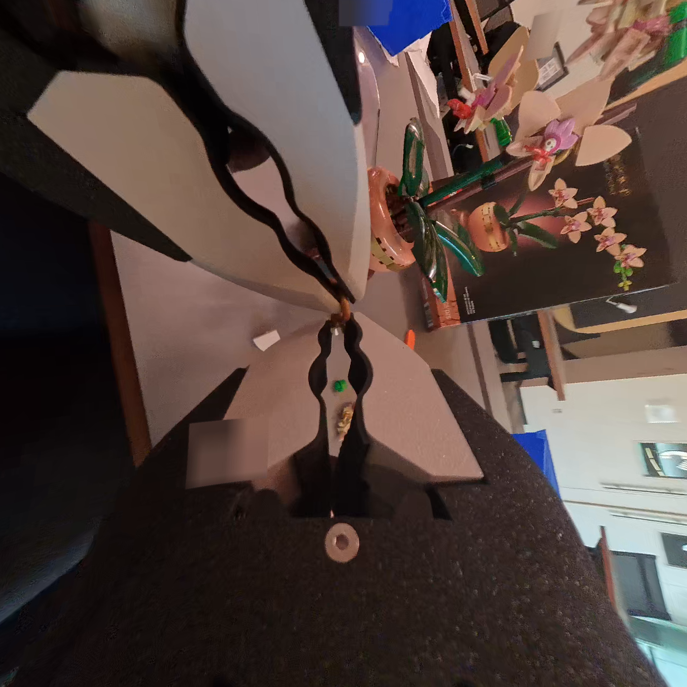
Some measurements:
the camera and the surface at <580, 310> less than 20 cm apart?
no
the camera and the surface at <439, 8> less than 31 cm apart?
no
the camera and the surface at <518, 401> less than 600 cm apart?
yes
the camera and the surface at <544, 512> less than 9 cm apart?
yes
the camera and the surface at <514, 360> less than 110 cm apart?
no
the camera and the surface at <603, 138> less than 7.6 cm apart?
no
